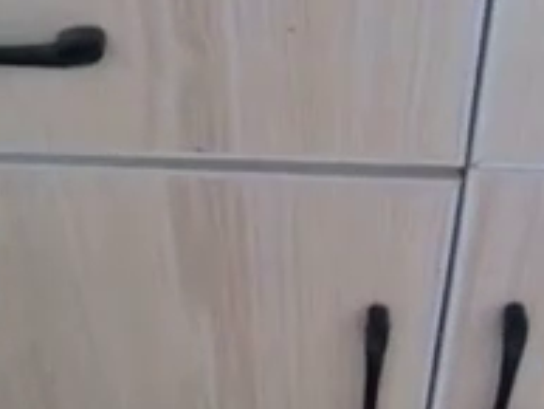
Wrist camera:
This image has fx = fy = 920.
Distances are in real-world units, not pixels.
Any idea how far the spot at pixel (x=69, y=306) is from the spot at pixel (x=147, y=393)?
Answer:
About 9.4 cm.
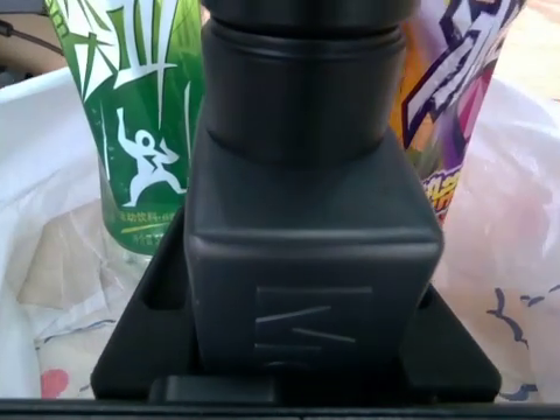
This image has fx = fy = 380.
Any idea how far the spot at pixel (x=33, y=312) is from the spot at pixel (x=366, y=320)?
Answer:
About 16.7 cm.
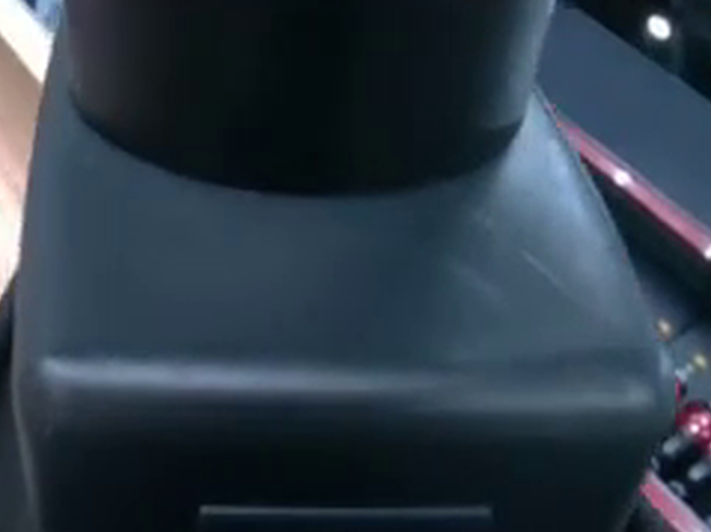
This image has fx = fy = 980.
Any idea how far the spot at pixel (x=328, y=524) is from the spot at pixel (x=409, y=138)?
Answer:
About 2.4 cm.
